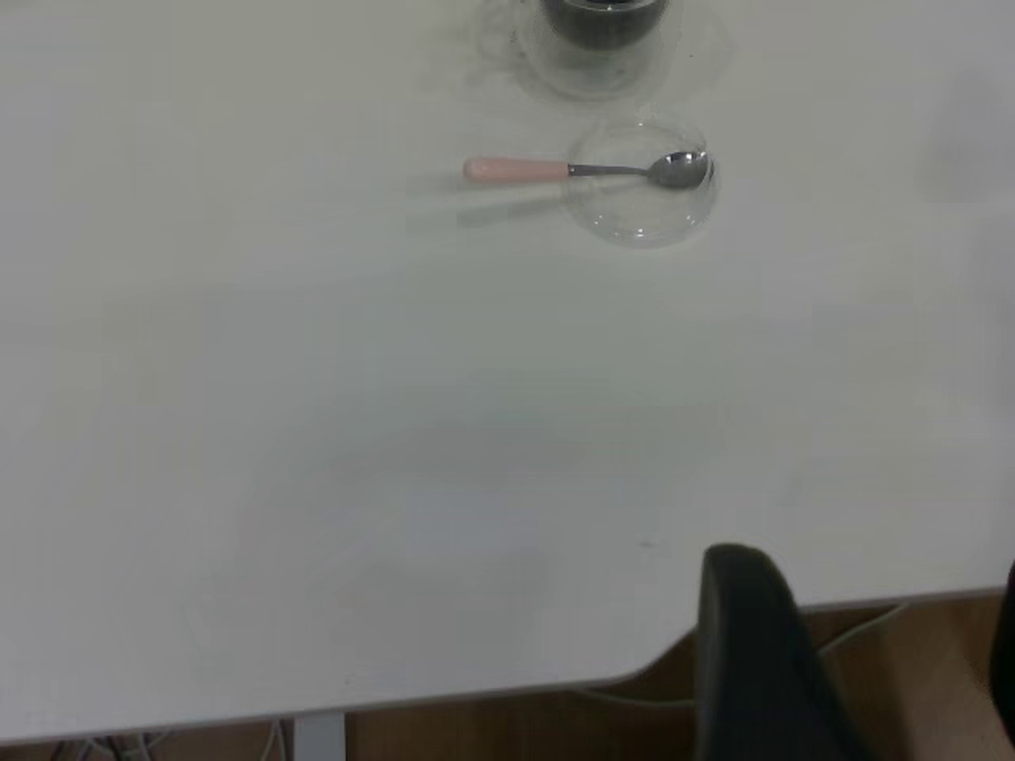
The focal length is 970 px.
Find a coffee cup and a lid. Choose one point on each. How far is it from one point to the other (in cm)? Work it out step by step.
Coffee cup: at (603, 30), depth ≈ 54.1 cm
Lid: at (643, 216), depth ≈ 55.3 cm
Difference across the image ≈ 10.3 cm
Depth difference = 55.3 - 54.1 = 1.2 cm
Straight-line distance = √(difference across the image² + depth difference²) = √(10.3² + 1.2²) = 10.4 cm
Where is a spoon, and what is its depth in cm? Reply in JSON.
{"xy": [554, 167], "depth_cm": 56.5}
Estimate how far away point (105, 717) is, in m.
0.437
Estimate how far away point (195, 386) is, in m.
0.505
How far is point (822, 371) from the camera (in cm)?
51.3
